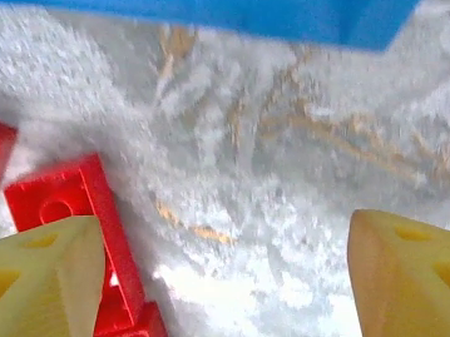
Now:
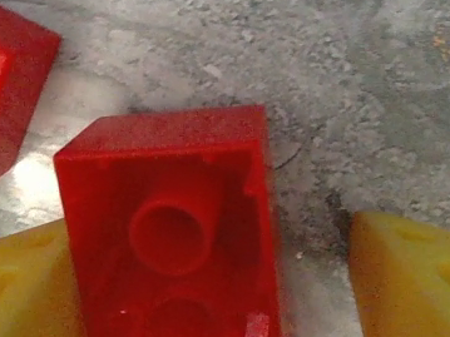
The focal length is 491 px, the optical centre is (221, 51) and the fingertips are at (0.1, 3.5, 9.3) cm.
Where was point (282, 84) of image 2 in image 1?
[122, 143]
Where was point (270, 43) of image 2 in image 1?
[115, 125]
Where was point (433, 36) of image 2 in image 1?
[184, 116]
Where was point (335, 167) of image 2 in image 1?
[150, 178]
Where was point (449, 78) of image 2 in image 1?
[193, 133]
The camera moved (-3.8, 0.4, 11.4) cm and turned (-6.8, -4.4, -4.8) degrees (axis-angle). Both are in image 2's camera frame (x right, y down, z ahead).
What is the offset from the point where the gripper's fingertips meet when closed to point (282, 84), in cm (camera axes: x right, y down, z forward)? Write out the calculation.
Same point in image 1: (122, 143)
Lens distortion: small
With the camera's turn undone = (122, 143) rotated by (6.8, 4.4, 4.8) degrees = (157, 76)
Disparity in x = 157 - 282 = -125 px
Pixels from centre = 157 - 221 = -64 px
Depth = (focal length * move right - pixels from centre * move ahead) / disparity = (491 * (-3.8) - (-64) * 11.4) / (-125) = (-1865.8 - (-729.6)) / (-125) = -1136.2 / (-125) = 9.1 cm
Right of the camera = (x - centre x) * depth / focal length = (282 - 221) * 9.1 / 491 = 1.1 cm
Down from the camera = (y - centre y) * depth / focal length = (84 - 51) * 9.1 / 491 = 0.6 cm
Offset = (right, down, depth) - fingertips = (1.1, 0.6, 9.1) - (0.1, 3.5, 9.3) = (1.0, -2.9, -0.2) cm
Between the fingers? no
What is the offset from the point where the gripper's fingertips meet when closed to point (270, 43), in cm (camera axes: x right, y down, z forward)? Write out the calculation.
Same point in image 1: (115, 125)
Lens distortion: small
With the camera's turn undone = (115, 125) rotated by (6.8, 4.4, 4.8) degrees = (151, 58)
Disparity in x = 151 - 270 = -119 px
Pixels from centre = 151 - 221 = -70 px
Depth = (focal length * move right - pixels from centre * move ahead) / disparity = (491 * (-3.8) - (-70) * 11.4) / (-119) = (-1865.8 - (-798)) / (-119) = -1067.8 / (-119) = 9.0 cm
Right of the camera = (x - centre x) * depth / focal length = (270 - 221) * 9.0 / 491 = 0.9 cm
Down from the camera = (y - centre y) * depth / focal length = (43 - 51) * 9.0 / 491 = -0.1 cm
Offset = (right, down, depth) - fingertips = (0.9, -0.1, 9.0) - (0.1, 3.5, 9.3) = (0.8, -3.6, -0.3) cm
Between the fingers? no
